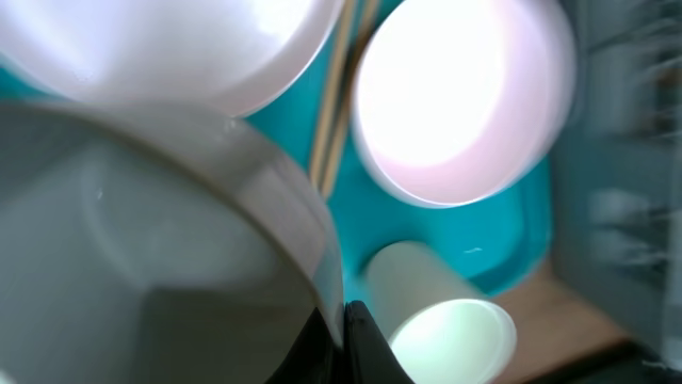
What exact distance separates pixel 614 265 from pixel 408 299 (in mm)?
151

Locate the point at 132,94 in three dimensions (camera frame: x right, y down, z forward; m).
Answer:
(-0.118, -0.055, 0.192)

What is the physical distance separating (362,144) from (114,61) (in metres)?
0.14

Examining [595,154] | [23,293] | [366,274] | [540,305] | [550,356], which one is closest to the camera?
[23,293]

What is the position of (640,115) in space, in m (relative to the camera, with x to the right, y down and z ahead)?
(0.156, -0.041, 0.180)

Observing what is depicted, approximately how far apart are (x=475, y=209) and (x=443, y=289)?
9.7cm

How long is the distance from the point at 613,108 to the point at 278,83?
18.9cm

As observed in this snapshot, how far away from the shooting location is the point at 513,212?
27.7 centimetres

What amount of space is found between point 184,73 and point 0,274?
0.419 feet

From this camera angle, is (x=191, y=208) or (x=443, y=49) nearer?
(x=191, y=208)

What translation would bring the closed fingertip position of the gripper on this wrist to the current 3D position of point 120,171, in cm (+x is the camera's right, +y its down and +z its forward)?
(-8.6, -4.2, 3.9)

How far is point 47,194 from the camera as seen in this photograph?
11.7 cm

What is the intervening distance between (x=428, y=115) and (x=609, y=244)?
14.9 centimetres

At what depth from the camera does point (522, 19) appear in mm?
180

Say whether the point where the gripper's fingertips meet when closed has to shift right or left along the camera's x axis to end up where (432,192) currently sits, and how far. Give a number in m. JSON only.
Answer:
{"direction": "right", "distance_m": 0.057}

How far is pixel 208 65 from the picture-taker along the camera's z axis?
19.6 centimetres

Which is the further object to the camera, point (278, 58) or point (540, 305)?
point (540, 305)

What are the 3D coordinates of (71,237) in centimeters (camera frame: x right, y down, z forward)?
(-10.4, 1.7, 13.2)

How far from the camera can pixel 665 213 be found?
0.18 metres

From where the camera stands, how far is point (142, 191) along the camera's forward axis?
0.459 feet

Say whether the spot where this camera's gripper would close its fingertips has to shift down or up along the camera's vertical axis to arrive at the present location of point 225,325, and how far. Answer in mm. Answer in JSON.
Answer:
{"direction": "down", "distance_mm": 22}

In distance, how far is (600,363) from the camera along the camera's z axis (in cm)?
36.5

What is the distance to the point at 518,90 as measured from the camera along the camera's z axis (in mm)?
209

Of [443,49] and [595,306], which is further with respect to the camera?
[595,306]

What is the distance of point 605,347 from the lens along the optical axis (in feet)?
1.20

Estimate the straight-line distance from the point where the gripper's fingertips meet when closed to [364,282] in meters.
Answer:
0.17

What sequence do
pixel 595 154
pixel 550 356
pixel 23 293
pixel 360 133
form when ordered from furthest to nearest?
pixel 550 356, pixel 595 154, pixel 360 133, pixel 23 293
